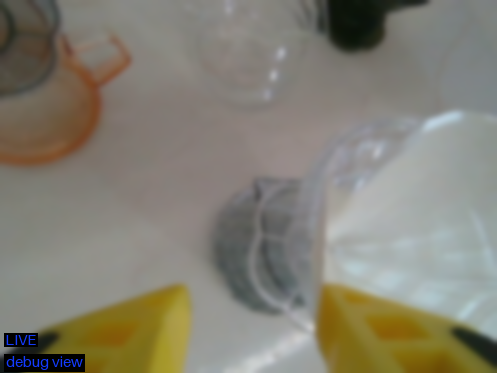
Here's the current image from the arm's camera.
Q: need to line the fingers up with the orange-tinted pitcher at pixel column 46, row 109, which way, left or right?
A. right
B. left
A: B
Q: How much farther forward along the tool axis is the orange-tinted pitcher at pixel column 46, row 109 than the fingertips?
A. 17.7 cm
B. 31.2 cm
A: A
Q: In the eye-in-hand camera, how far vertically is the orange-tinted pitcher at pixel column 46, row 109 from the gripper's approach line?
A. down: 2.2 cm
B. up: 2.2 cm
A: B
